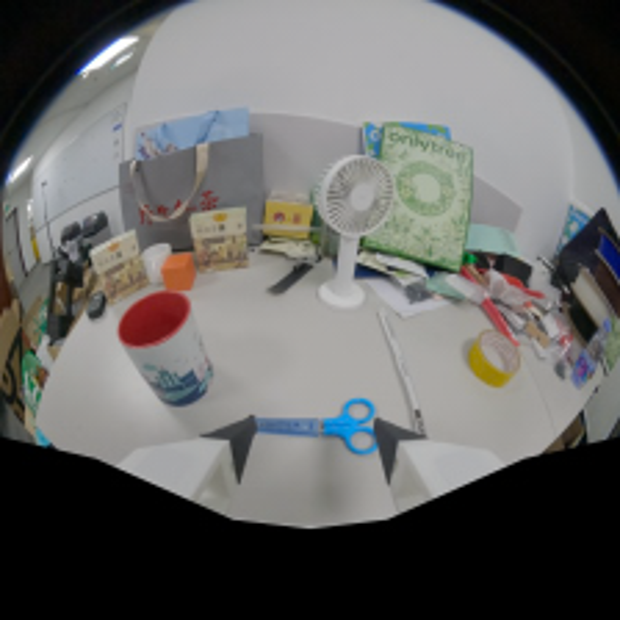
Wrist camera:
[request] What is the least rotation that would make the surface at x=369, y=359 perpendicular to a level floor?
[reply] 90°.
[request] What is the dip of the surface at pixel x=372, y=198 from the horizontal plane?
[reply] 88°.
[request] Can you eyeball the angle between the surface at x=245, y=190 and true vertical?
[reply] 1°.
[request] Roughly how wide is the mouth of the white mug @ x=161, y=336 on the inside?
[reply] 3.0 in.
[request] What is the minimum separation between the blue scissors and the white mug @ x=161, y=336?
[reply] 2.4 in.
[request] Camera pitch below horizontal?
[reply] 39°.
